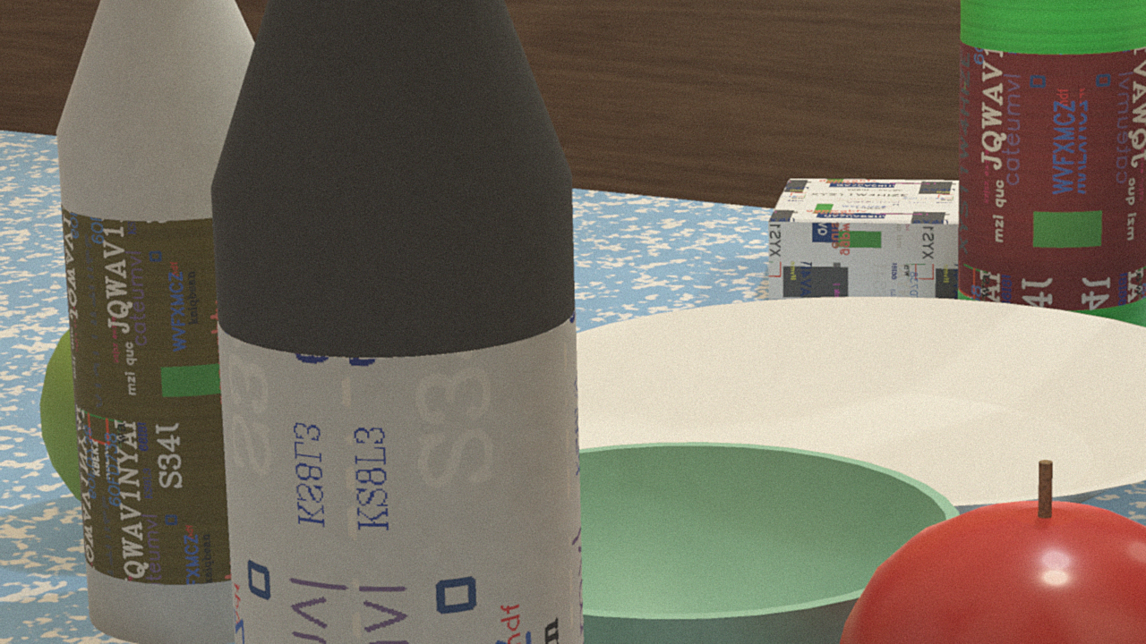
Input: What's the camera depth reading for the plate at (884, 389) in inches?
Output: The camera is 33.2 inches from the plate at (884, 389).
Input: How much distance separates the camera from the surface at (534, 517) in inches?
Output: It's about 18.8 inches away.
Input: Does the surface at (1044, 577) fall at a range of less than 13 inches from the camera? (Y/N)
Output: N
Input: please estimate depth for the surface at (213, 606)
In inches, please.
Output: Estimated at 26.1 inches.
Input: i need the depth for the surface at (223, 99)
In inches, please.
Output: Looks like 25.2 inches.
Input: Range to the surface at (1015, 205) in inches?
Output: That's 34.7 inches.
Input: How far is the surface at (1116, 95) from me, looking through this camera in inches?
Output: The camera is 34.3 inches from the surface at (1116, 95).
Input: Let me know the depth of the surface at (317, 584). In inches, please.
Output: That's 18.6 inches.
